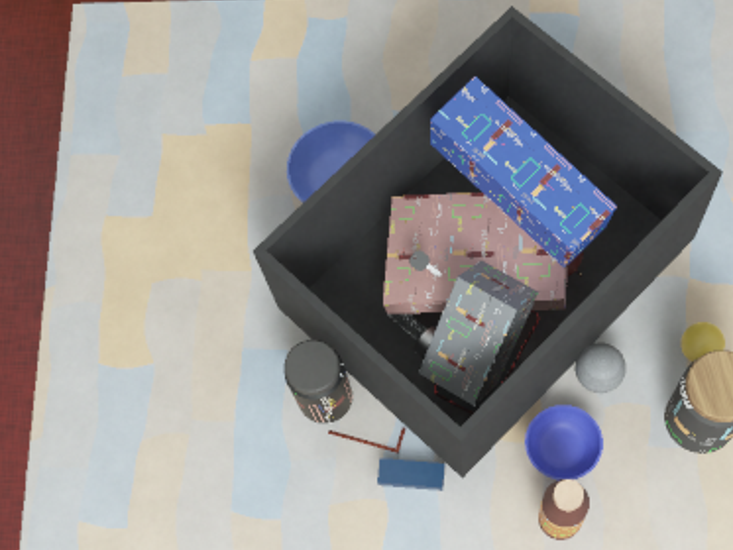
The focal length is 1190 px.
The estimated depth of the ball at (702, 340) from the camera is 1.31 metres.
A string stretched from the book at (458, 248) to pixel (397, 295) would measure 0.09 metres.
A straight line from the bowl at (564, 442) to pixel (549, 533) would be 0.11 metres long.
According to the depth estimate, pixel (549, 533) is 1.27 metres from the camera.
